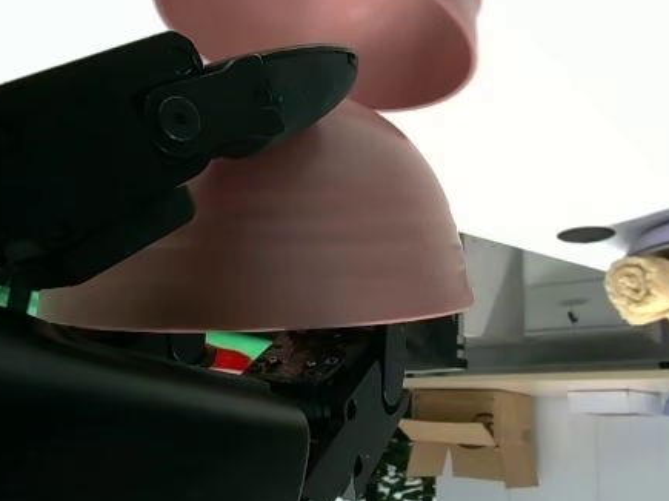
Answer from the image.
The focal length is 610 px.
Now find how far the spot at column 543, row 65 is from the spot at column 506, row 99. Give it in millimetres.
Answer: About 45 millimetres
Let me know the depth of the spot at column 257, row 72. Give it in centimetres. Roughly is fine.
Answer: About 10 centimetres
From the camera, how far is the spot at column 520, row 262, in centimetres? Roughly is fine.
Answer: About 197 centimetres
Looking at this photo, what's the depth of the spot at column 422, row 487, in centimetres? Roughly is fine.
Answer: About 395 centimetres
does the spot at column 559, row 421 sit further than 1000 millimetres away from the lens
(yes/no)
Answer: Yes
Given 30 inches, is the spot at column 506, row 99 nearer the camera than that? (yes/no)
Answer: Yes
